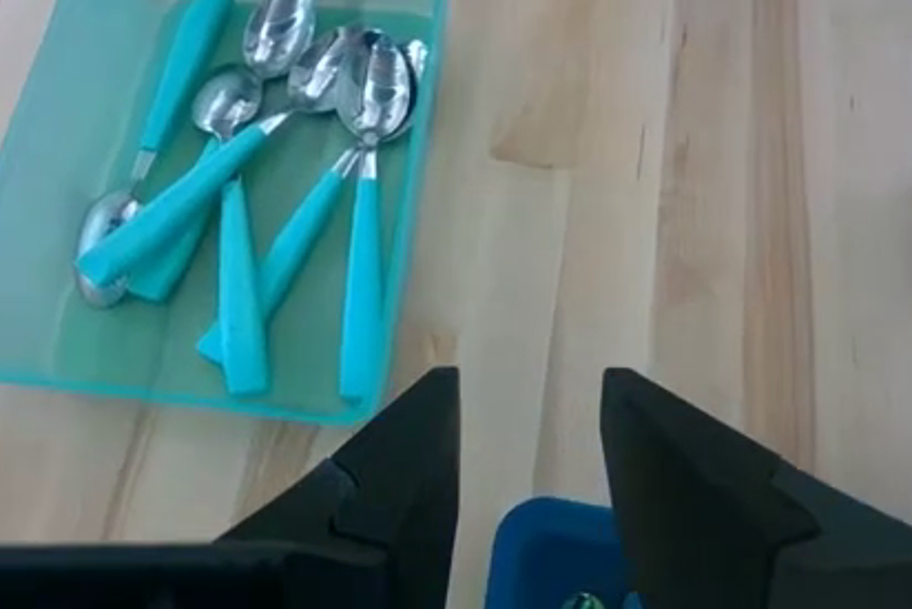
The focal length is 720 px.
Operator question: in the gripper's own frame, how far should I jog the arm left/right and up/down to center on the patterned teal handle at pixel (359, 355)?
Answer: 6.0 centimeters left, 9.2 centimeters down.
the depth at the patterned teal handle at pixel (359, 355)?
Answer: 32.7 centimeters.
